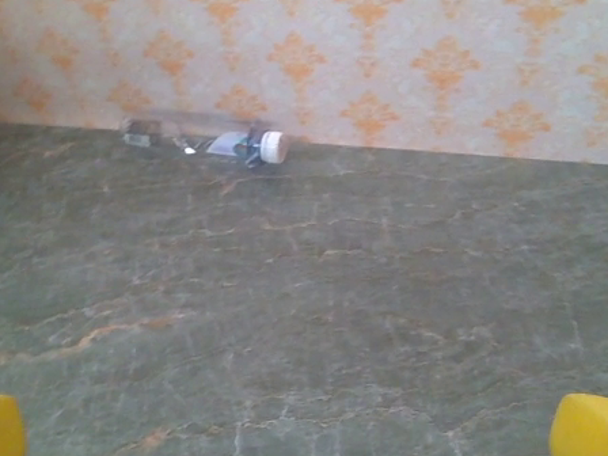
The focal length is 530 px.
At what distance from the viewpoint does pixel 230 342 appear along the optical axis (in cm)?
42.4

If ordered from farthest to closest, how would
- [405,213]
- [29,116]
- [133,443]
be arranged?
[29,116]
[405,213]
[133,443]

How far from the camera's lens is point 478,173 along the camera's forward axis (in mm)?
529

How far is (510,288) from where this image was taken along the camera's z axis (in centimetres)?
43.5

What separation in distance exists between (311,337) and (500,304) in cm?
15.2

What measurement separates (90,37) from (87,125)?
0.12m

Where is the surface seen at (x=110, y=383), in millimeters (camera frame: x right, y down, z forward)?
(-151, 121, 409)

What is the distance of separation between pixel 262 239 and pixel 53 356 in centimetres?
20.4

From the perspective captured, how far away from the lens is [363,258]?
0.47 metres

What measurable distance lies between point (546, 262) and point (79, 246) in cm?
42.8

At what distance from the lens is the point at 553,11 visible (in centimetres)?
43.5

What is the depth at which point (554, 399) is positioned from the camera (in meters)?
0.37

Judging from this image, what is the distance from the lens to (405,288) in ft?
1.46

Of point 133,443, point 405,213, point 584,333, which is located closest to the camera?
point 133,443

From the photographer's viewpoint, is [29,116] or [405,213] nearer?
[405,213]

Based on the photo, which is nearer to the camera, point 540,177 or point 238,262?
point 238,262

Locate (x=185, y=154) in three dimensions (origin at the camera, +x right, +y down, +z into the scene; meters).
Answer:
(-0.135, -0.084, 0.596)

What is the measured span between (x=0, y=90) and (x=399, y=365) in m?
0.60

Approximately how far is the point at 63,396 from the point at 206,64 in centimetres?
35.1

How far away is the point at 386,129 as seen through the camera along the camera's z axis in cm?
55.9

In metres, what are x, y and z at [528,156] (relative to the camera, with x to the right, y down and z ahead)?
(0.225, -0.072, 0.538)

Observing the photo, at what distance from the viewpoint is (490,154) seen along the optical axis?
1.795 ft

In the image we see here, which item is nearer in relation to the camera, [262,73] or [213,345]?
[213,345]
